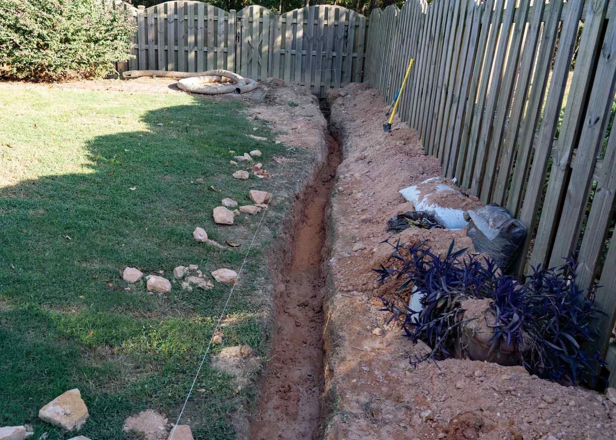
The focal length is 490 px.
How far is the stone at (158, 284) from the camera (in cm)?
384.0
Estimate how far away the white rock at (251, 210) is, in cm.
540.2
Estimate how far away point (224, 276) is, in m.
4.164
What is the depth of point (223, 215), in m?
5.051
